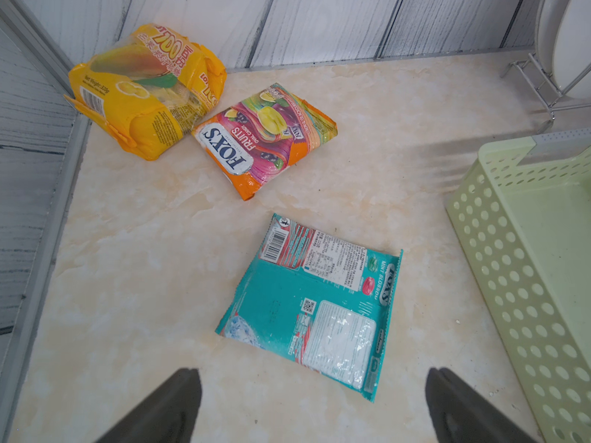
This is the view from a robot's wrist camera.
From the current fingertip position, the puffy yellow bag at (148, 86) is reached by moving 196 mm to the left, 103 mm up and 290 mm forward.
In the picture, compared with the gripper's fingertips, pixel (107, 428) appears lower.
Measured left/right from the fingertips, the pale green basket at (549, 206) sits 287 mm to the right.
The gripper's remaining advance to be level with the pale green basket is 212 mm.
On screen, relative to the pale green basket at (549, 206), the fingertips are lower.
